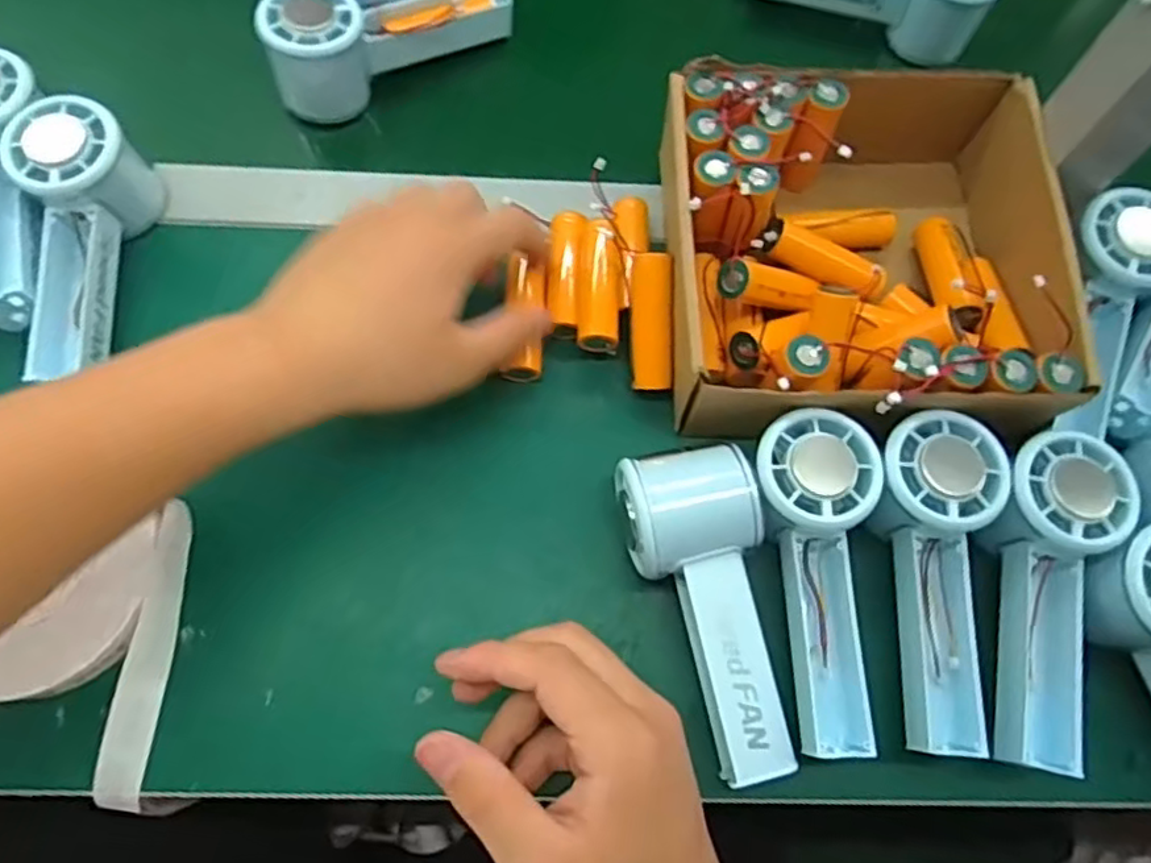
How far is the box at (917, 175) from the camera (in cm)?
40.9
